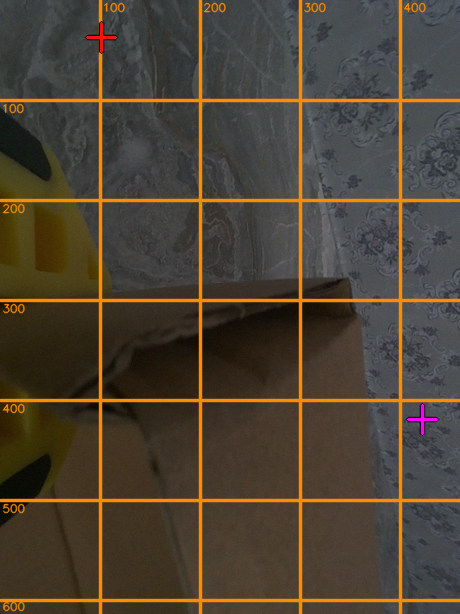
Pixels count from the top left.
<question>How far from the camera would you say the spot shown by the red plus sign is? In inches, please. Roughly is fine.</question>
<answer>Around 8in.</answer>
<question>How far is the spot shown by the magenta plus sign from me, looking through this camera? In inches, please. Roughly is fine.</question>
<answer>16in or so.</answer>
